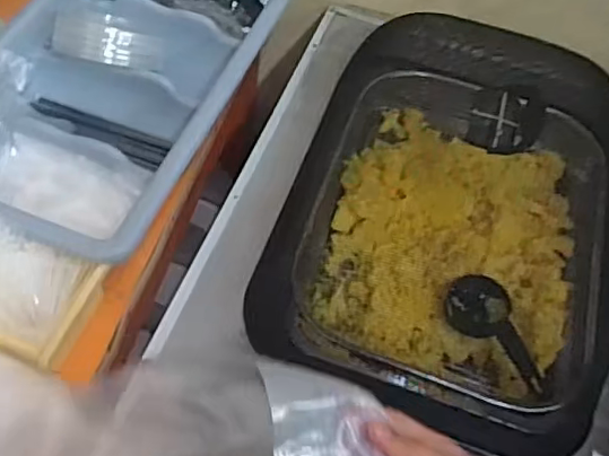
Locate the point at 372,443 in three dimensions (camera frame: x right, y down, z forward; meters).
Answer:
(0.039, 0.128, 0.414)

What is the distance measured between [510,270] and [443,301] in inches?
2.99

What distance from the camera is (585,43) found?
2.765 feet

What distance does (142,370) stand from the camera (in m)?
0.592

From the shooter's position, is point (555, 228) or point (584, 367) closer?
point (584, 367)

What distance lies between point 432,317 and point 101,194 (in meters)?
0.355

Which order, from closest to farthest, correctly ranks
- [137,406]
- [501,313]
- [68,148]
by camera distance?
1. [137,406]
2. [501,313]
3. [68,148]

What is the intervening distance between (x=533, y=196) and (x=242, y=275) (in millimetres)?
318

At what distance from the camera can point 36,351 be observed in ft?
1.810

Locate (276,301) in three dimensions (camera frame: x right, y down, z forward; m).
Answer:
(-0.029, 0.070, 0.643)

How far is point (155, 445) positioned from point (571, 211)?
0.468 meters

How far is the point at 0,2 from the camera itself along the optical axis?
34.95 inches

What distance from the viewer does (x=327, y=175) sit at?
2.237 ft

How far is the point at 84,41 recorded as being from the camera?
0.751 metres

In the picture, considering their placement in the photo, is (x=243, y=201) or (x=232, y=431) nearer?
(x=232, y=431)

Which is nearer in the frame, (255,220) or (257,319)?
(257,319)

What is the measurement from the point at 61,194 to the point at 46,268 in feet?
0.385

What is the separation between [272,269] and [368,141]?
0.738 feet

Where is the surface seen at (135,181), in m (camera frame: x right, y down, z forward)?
(-0.179, -0.049, 0.690)

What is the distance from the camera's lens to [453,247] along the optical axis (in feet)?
2.201

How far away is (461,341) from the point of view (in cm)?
64.5

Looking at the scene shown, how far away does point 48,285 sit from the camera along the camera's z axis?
1.973ft

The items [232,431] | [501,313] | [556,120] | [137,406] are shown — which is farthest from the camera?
[556,120]
